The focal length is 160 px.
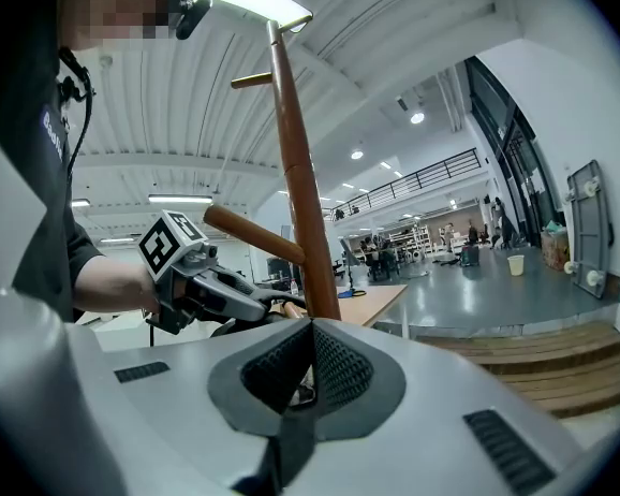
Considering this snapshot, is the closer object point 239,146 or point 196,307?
point 196,307

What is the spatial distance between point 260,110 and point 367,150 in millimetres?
5387

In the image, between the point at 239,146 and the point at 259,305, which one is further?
the point at 239,146

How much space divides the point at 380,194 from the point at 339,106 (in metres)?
5.717

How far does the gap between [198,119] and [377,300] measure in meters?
2.595

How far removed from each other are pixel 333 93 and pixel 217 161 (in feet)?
6.287

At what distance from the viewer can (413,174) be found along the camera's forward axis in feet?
18.065

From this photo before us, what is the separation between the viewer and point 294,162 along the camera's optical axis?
0.513 ft

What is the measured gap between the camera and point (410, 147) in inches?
203.91

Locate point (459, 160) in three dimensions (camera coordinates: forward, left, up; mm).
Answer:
(4073, -5397, 3146)

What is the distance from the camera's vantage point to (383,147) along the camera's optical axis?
5326 mm

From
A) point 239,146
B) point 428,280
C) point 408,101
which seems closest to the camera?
point 239,146

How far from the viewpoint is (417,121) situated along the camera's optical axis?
3.943 m

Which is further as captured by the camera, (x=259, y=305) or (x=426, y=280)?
(x=426, y=280)

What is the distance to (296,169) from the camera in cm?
15.6

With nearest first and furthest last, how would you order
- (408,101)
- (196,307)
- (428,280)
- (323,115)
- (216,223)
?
(216,223) → (196,307) → (323,115) → (428,280) → (408,101)

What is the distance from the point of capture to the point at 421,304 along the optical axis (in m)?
1.804

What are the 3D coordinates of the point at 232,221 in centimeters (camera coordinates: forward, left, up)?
(11.9, 6.1, 2.0)

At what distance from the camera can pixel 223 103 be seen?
126.6 cm

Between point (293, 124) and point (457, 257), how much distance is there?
5.710 meters

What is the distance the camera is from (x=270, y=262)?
423.8 centimetres

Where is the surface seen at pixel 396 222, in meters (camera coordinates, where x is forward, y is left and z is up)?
(6.710, -3.898, 1.129)

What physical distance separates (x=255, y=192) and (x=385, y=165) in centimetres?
565.3
